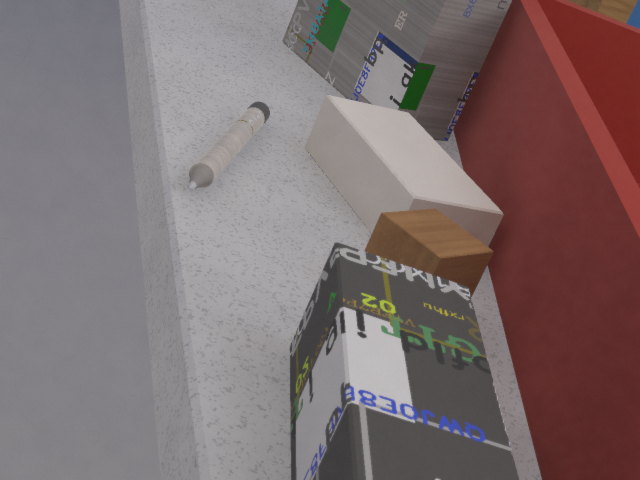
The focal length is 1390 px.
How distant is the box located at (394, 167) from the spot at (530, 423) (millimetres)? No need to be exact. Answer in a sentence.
The distance separating the spot at (530, 423) and the box located at (394, 167) is roughly 128 millimeters.

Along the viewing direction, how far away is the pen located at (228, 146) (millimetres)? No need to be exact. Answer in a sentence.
The camera is separated from the pen located at (228, 146) by 533 millimeters.

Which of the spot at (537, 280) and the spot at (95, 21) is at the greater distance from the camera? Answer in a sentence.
Of the spot at (537, 280) and the spot at (95, 21), the more distant from the viewpoint is the spot at (95, 21).

